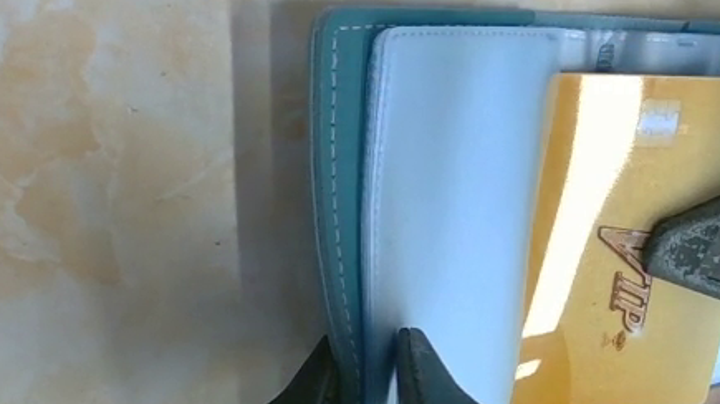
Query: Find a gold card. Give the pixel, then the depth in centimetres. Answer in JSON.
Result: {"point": [631, 250], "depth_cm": 16.8}
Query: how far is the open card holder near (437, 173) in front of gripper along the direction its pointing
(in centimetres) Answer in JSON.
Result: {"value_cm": 2.0}
